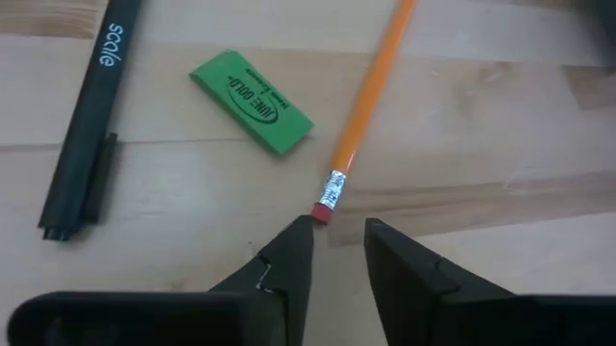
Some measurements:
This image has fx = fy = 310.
Report the distance the orange pencil lies ahead of the fingertips along the gripper's heading. (in m) Roughly is fine.
Roughly 0.03 m.

What's the left-right and up-down distance between where the gripper is pointing and the orange pencil in m? Roughly is fine.
You'd go 0.01 m right and 0.04 m up.

In the gripper frame, how far must I translate up or down so I'm aligned with the green block in m? Roughly is fine.
Move 0.04 m up.

